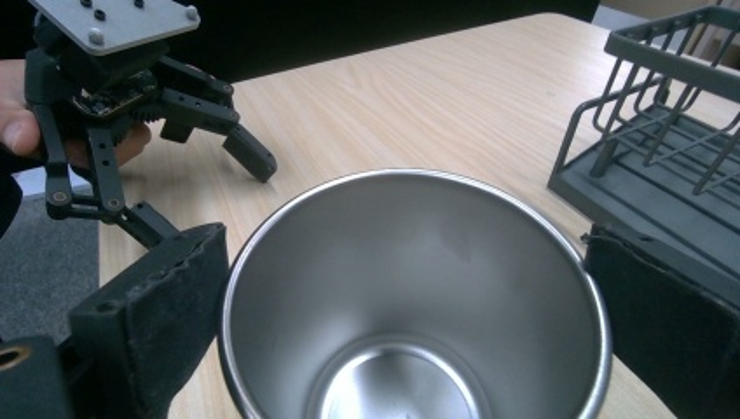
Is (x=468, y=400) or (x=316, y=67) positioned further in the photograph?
(x=316, y=67)

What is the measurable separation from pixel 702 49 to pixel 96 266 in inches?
82.14

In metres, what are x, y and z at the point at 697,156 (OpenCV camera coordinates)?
(0.200, -0.032, 0.230)

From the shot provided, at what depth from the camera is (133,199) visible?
26.8 cm

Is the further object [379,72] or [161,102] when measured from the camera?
[379,72]

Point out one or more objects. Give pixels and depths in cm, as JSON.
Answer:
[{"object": "steel cup", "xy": [416, 306], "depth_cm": 11.3}]

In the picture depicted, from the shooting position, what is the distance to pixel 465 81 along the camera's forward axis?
39.0 centimetres

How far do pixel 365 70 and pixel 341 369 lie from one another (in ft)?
1.192

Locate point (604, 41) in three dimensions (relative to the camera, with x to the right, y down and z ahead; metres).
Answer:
(0.291, -0.208, 0.465)

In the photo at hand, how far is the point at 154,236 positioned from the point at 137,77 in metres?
0.096

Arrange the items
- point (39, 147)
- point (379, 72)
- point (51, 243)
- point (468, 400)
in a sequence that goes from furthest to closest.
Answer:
point (51, 243), point (379, 72), point (39, 147), point (468, 400)

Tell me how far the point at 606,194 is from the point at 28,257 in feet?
4.552

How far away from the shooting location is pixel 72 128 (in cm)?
20.3

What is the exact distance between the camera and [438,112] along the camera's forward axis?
344 mm

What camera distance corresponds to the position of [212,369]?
178 millimetres

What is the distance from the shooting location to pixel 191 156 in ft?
1.001

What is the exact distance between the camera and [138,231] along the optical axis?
0.667ft

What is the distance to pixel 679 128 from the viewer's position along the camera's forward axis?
241mm
